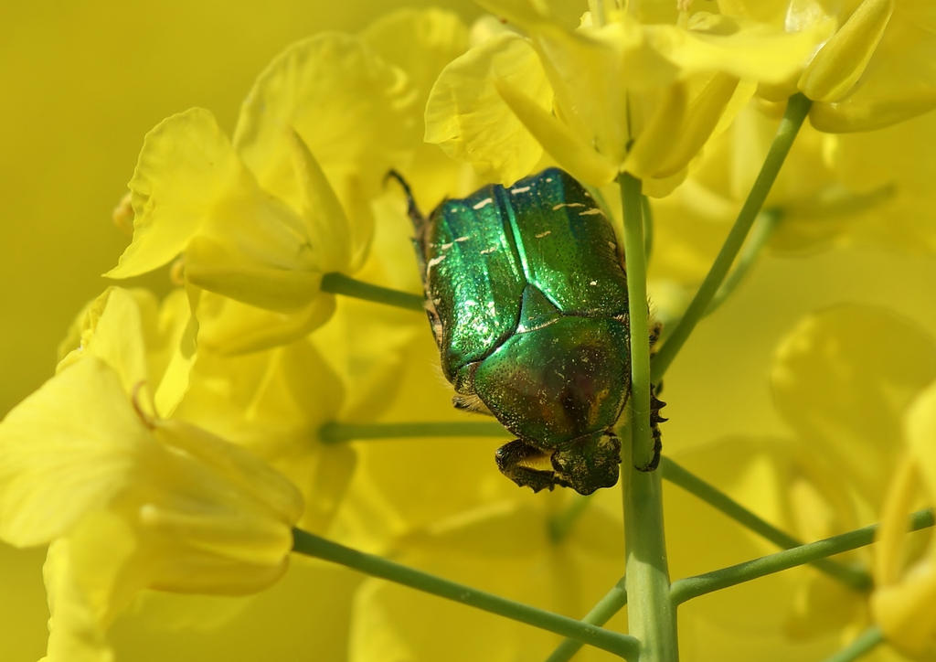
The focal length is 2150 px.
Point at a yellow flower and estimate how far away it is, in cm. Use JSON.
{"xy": [275, 183], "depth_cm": 12.4}
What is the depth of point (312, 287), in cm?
12.0
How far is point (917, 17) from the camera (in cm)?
11.0
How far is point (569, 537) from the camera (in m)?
0.14
